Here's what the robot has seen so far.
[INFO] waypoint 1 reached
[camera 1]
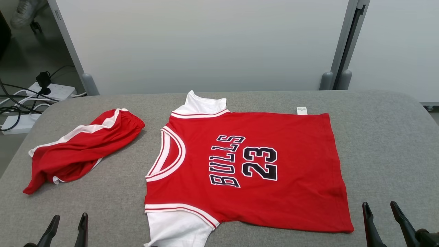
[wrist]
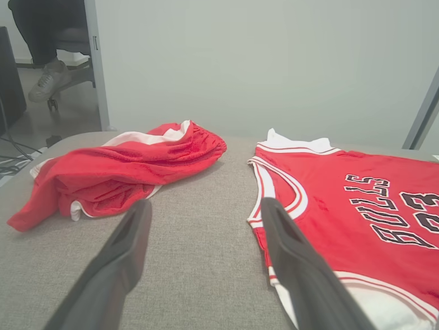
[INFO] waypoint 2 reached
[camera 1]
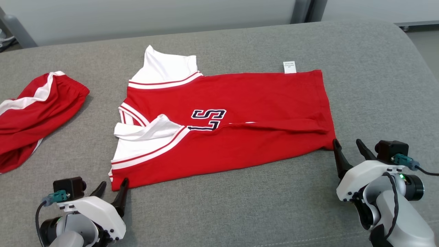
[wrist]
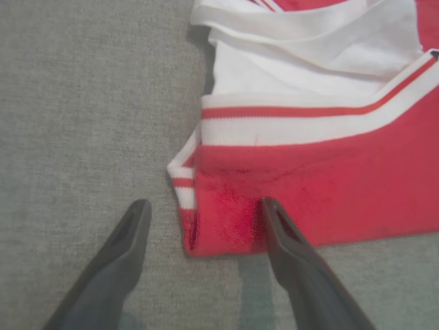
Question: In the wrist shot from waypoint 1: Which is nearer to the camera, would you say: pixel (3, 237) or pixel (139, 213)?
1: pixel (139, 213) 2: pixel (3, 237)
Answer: 1

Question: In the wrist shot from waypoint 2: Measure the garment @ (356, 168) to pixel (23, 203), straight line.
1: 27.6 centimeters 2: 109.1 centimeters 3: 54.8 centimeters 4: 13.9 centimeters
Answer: 4

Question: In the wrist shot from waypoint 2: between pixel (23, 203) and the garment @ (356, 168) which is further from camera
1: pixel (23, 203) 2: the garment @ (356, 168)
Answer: 2

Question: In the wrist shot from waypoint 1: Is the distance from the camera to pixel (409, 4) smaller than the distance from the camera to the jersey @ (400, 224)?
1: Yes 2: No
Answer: 2

